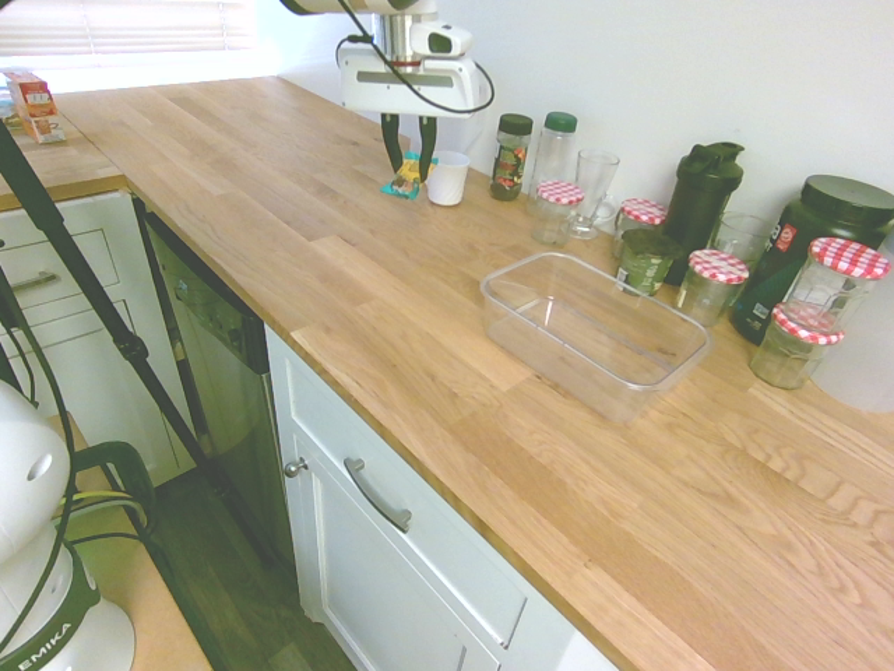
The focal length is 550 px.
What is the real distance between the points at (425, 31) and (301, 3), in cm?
15.1
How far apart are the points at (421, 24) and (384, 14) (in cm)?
4.7
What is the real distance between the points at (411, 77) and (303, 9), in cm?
15.8
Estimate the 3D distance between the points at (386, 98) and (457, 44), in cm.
13.1
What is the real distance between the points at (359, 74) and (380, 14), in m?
0.093
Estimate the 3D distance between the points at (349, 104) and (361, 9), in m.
0.172
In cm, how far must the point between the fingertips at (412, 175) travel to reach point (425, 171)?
3.0
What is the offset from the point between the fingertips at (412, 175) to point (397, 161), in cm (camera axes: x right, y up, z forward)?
-2.2, 1.6, -1.6
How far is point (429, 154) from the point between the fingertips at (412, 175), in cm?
4.6
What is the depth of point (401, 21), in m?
0.686
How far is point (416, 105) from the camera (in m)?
0.761
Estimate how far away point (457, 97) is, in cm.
73.8
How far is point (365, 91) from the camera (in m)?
0.774
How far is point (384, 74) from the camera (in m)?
0.755
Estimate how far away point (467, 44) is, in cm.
70.6
